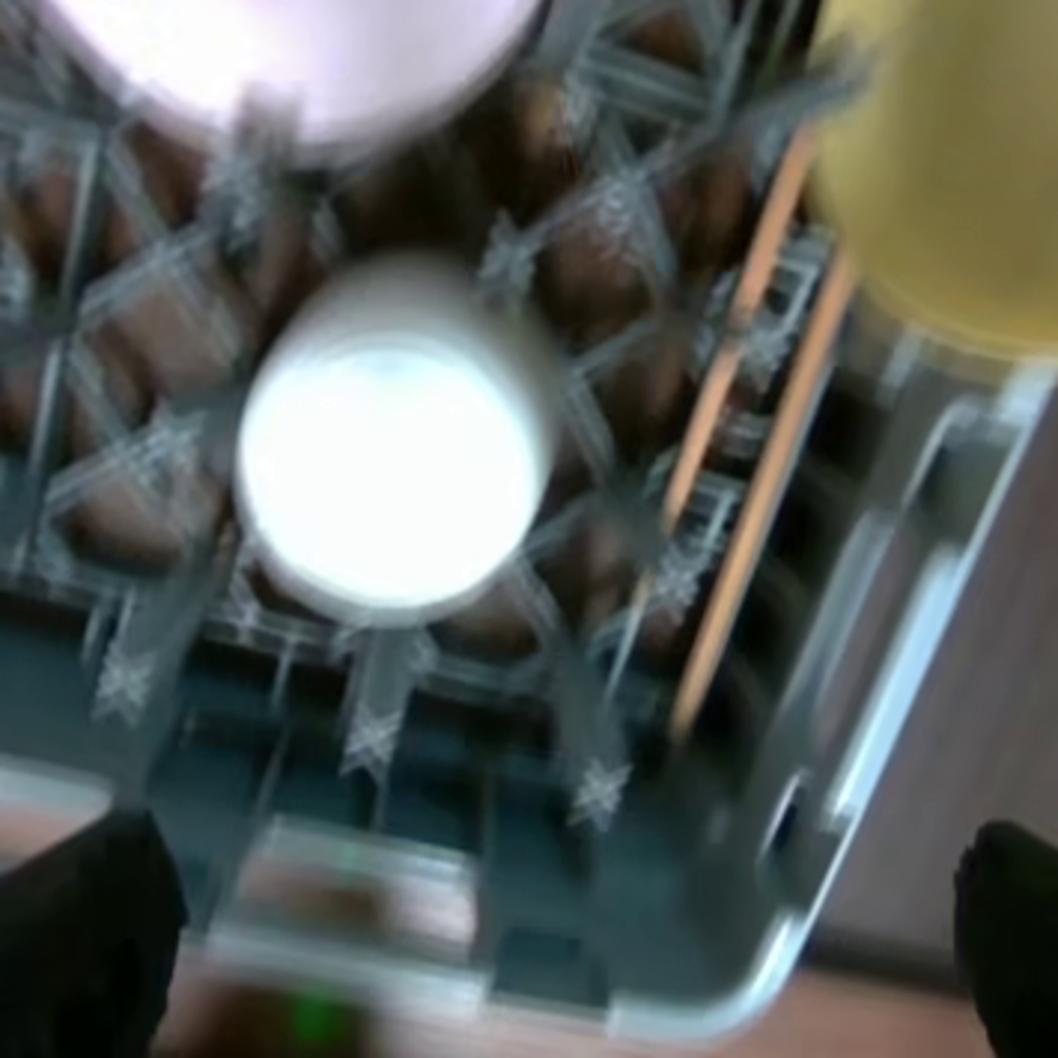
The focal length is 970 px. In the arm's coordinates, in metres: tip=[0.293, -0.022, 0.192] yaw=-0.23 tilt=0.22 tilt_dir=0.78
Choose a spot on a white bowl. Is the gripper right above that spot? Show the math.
White bowl: pixel (278, 46)
Where the gripper would land: (505, 567)
Offset right in the picture ≈ -0.041 m
Offset up in the picture ≈ 0.096 m
Picture right, in the arm's axes = (cos(yaw), sin(yaw)) = (cos(-0.23), sin(-0.23)) = (0.974, -0.228)
Picture up, in the arm's axes = (-sin(yaw), cos(yaw)) = (0.228, 0.974)
Move = offset right × picture right + offset up × picture up = -0.041 × (0.974, -0.228) + 0.096 × (0.228, 0.974) = (-0.018, 0.103) m
Goal = tip + move = (0.293, -0.022) + (-0.018, 0.103) = (0.275, 0.081) m
Length of the move = √((-0.018)² + 0.103²) = 0.105 m
Lined up (within 0.02 m)? 0.105 ≥ 0.02, so no
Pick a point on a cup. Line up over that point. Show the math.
Cup: pixel (388, 475)
Where the gripper would land: (505, 567)
Offset right in the picture ≈ -0.022 m
Offset up in the picture ≈ 0.019 m
Picture right, in the arm's axes = (cos(yaw), sin(yaw)) = (cos(-0.23), sin(-0.23)) = (0.974, -0.228)
Picture up, in the arm's axes = (-sin(yaw), cos(yaw)) = (0.228, 0.974)
Move = offset right × picture right + offset up × picture up = -0.022 × (0.974, -0.228) + 0.019 × (0.228, 0.974) = (-0.017, 0.024) m
Goal = tip + move = (0.293, -0.022) + (-0.017, 0.024) = (0.276, 0.002) m
Length of the move = √((-0.017)² + 0.024²) = 0.029 m
Lined up before the move (within 0.02 m)? 0.029 ≥ 0.02, so no
